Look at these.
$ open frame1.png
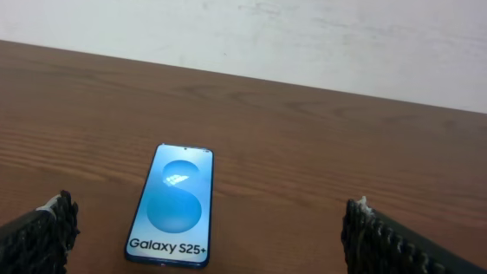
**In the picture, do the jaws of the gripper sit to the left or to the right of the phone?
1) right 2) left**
1)

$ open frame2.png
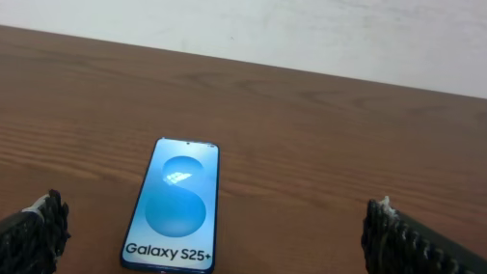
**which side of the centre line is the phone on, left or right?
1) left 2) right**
1)

